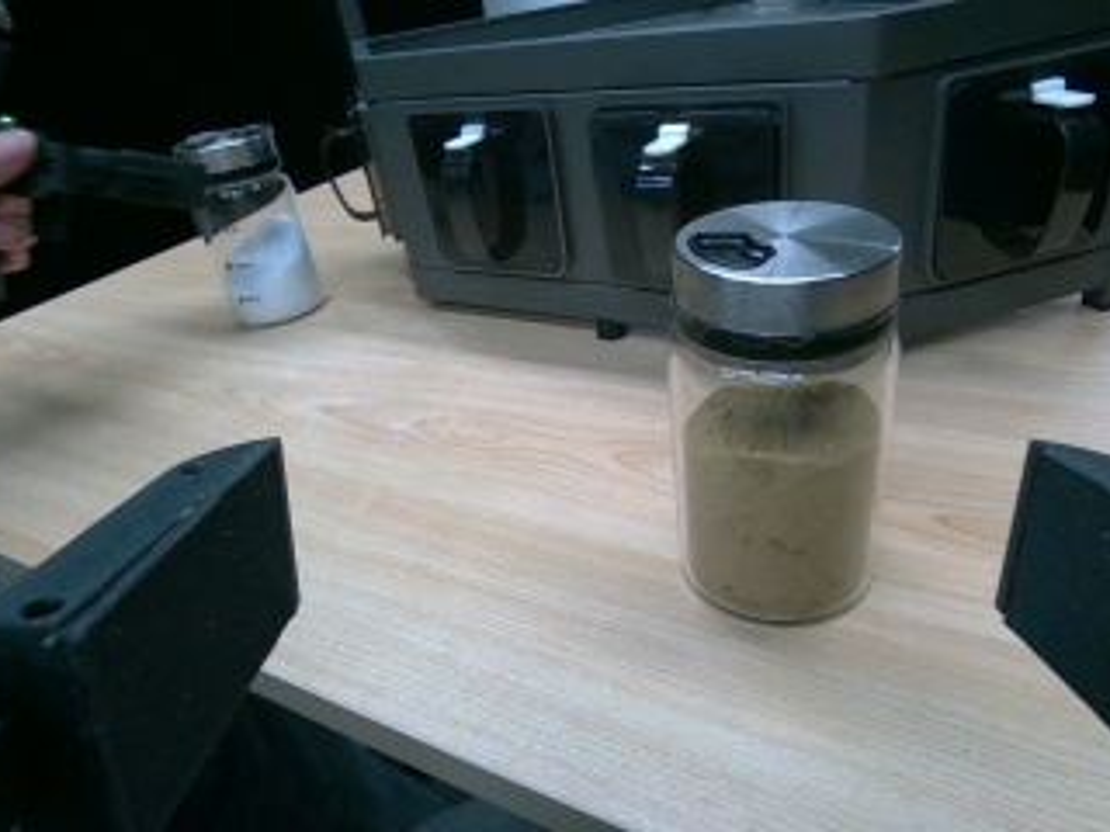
How wide does the hand have to open to take the brown jar near column 785, row 417? Measure in cm. Just the number.
5.4

What's the overall length of the brown jar near column 785, row 417? Measure in cm. Just the number.
11.2

quick check: the white jar near column 251, row 223 or the brown jar near column 785, row 417 closer to cam?
brown jar

